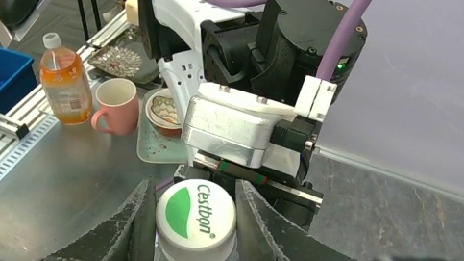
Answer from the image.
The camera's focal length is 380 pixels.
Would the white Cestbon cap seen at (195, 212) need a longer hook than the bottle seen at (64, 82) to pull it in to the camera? no
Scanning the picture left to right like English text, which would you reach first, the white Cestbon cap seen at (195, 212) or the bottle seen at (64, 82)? the bottle
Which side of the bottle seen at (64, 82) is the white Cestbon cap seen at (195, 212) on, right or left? right
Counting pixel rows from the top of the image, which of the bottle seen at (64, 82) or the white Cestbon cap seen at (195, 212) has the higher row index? the white Cestbon cap
